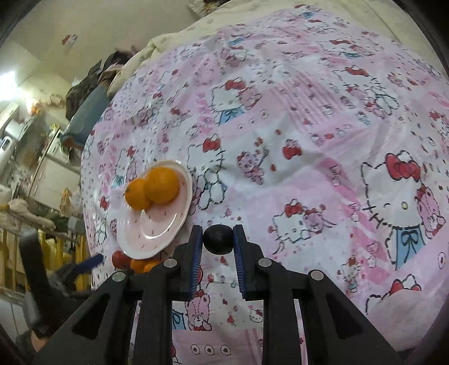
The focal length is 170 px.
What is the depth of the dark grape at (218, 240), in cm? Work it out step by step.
Real size ≈ 2.2 cm
Endpoints: (218, 224), (218, 255)
Size in pixels = 255 - 224 = 31 px
Distance = focal length · real size / size in pixels = 170 · 2.2 / 31 = 12.1 cm
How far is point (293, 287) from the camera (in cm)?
6.0
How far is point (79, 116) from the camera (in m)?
0.493
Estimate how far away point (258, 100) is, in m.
0.271
